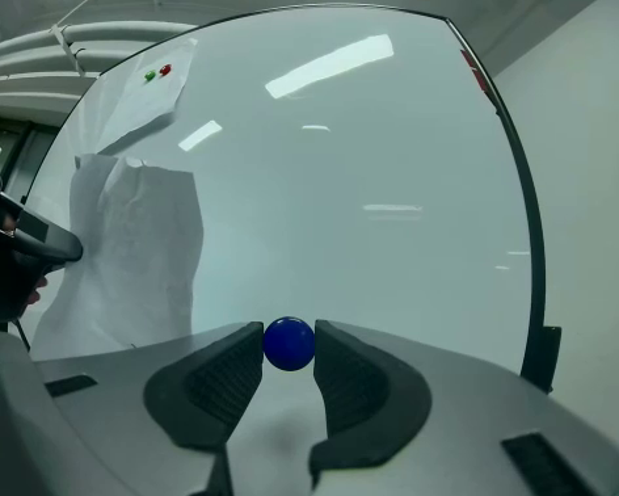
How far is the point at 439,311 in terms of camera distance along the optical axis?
0.137 m

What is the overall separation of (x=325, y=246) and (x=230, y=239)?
0.264 ft

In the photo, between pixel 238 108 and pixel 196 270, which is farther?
pixel 238 108

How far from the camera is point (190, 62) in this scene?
0.239 metres

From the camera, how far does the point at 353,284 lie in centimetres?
14.6

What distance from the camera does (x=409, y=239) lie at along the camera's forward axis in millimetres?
149

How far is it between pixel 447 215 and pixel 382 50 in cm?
26.0

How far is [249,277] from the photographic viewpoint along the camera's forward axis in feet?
0.505

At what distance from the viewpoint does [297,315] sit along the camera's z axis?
0.477 ft

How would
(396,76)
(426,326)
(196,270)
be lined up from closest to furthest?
(426,326) → (196,270) → (396,76)

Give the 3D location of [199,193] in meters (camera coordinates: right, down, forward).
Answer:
(-0.108, -0.052, 0.174)

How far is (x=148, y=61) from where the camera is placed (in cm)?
28.1

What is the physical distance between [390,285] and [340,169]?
10.4 cm

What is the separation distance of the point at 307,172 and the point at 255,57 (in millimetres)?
246

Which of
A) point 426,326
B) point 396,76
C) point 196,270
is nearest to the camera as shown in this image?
point 426,326

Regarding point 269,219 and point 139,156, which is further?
point 139,156

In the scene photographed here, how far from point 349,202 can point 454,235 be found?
9.3 centimetres

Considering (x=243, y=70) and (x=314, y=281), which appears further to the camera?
(x=243, y=70)

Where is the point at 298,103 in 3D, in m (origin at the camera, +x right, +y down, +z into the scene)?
(-0.010, -0.161, 0.187)

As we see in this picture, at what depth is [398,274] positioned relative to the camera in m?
0.145

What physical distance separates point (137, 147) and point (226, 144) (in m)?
0.166

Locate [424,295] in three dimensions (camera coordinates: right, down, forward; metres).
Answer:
(0.087, 0.038, 0.141)

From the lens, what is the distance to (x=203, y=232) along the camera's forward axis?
163mm
